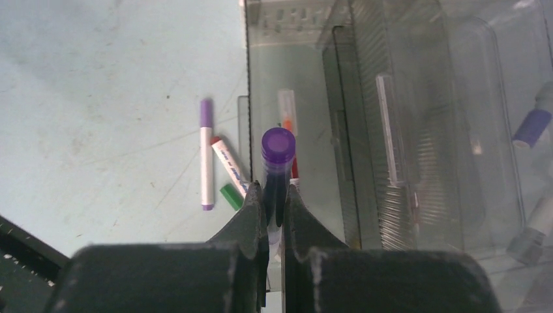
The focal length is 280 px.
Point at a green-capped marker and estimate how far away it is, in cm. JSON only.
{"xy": [231, 195], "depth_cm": 31.1}
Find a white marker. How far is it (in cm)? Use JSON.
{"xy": [206, 109], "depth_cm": 31.6}
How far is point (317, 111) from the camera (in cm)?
33.1
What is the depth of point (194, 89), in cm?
32.3
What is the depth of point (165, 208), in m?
0.313
